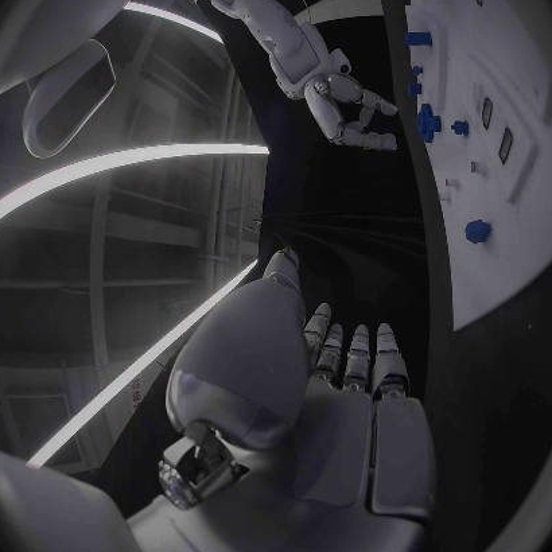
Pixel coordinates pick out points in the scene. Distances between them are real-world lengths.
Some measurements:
what is distance between the spot at <171, 314> and the spot at <186, 299>
Answer:
0.28 m
what is distance between the spot at <222, 182> and the spot at <292, 213>
Answer:
1.45 m
what is distance between the spot at <155, 185> and the spot at <138, 222>
Answer:
0.46 m
What is the depth value of the spot at <292, 213>?
Answer:
1.41 m
